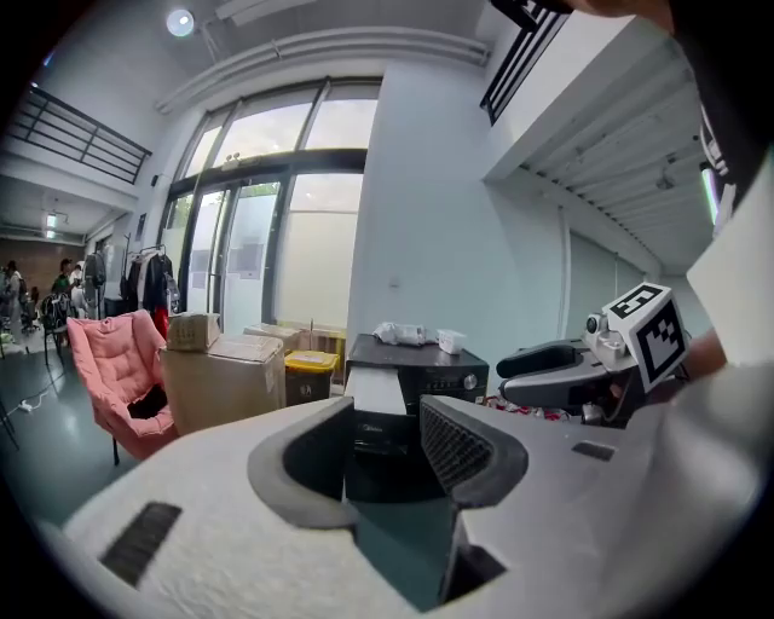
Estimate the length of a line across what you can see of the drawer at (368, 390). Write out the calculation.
Physical span ~ 16.9 cm
Endpoints: (346, 389), (402, 392)
Span in the image = sqrt((402 - 346)**2 + (392 - 389)**2) = 56 px
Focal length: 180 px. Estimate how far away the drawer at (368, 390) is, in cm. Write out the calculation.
Depth = focal length * physical span / span in the image = 180 * 16.9 / 56 = 54.3 cm
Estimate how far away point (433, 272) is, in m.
1.58
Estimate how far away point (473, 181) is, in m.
1.55
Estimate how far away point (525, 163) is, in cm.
137.3
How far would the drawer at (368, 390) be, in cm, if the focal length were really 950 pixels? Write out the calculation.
Depth = focal length * physical span / span in the image = 950 * 16.9 / 56 = 286.7 cm
